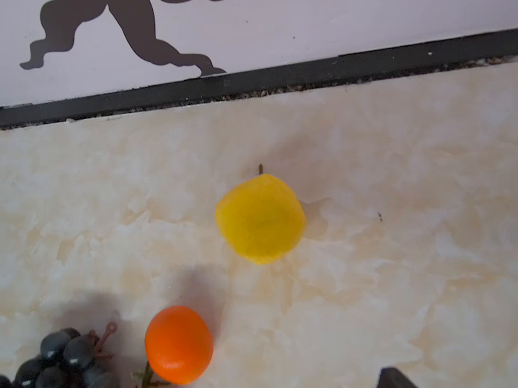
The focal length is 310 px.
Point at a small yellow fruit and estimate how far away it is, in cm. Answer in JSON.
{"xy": [261, 219], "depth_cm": 17.9}
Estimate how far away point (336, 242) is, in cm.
21.3
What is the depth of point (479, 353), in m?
0.179
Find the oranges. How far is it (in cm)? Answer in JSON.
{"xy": [179, 345], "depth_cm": 18.4}
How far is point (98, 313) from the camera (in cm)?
23.8
